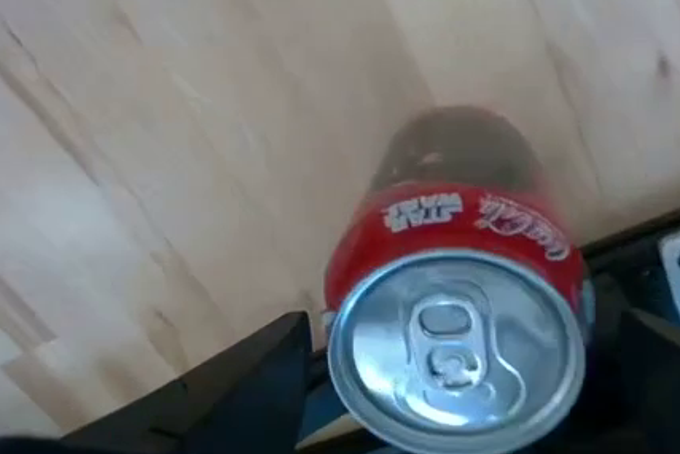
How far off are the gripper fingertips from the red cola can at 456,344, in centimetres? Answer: 0.3 cm
